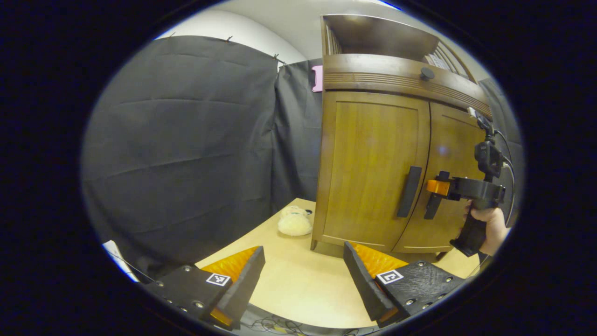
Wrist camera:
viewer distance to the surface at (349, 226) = 26cm
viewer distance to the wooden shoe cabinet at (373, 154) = 21cm
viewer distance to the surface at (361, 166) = 22cm
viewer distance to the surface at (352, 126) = 21cm
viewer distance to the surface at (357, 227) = 25cm
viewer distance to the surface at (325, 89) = 20cm
